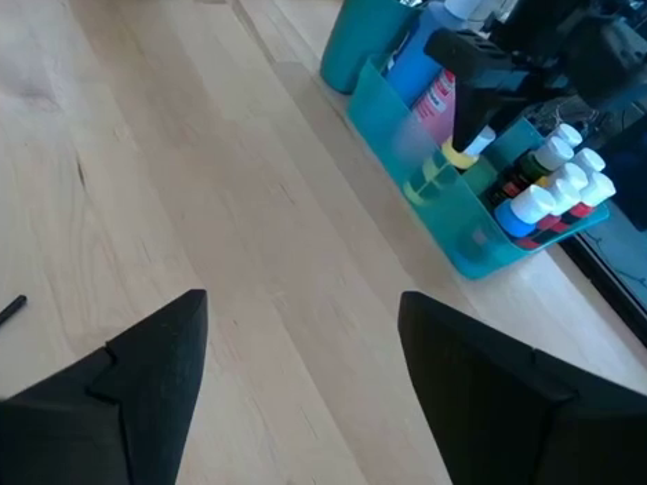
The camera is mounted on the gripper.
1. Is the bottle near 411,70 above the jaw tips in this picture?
Yes
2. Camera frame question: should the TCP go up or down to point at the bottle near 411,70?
Up
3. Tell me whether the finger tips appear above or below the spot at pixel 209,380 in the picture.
Above
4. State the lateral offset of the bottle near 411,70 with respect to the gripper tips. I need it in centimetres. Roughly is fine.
13 cm to the right
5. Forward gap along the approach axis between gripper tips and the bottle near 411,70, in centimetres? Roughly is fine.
~37 cm
